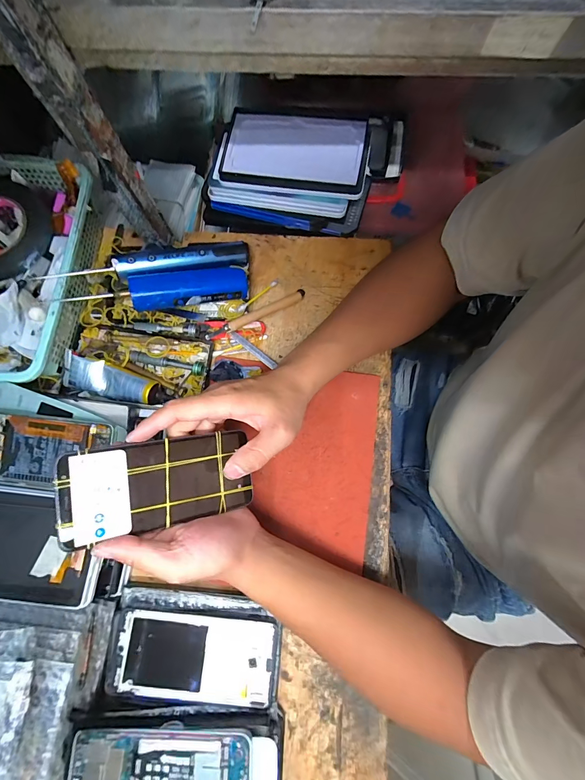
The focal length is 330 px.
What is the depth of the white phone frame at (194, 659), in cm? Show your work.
Opposite edges: (112, 653), (277, 666)
Real span across the line of sight ≈ 16.4 cm
Span in the image = √((277 - 112)² + (666 - 653)²) = 166 px
Distance = focal length × real span / span in the image = 330 × 16.4 / 166 = 32.6 cm
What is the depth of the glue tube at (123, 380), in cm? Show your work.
Opposite edges: (63, 366), (172, 399)
Real span across the line of sight ≈ 13.4 cm
Span in the image = √((172 - 63)² + (399 - 366)²) = 114 px
Distance = focal length × real span / span in the image = 330 × 13.4 / 114 = 38.8 cm
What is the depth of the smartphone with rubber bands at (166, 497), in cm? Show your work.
Opposite edges: (55, 514), (251, 477)
Real span across the line of sight ≈ 16.9 cm
Span in the image = √((251 - 55)² + (514 - 477)²) = 199 px
Distance = focal length × real span / span in the image = 330 × 16.9 / 199 = 28.0 cm
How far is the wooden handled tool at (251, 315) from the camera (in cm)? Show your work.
Opposite edges: (207, 337), (305, 293)
Real span across the line of sight ≈ 13.3 cm
Span in the image = √((305 - 207)² + (337 - 293)²) = 107 px
Distance = focal length × real span / span in the image = 330 × 13.3 / 107 = 41.0 cm
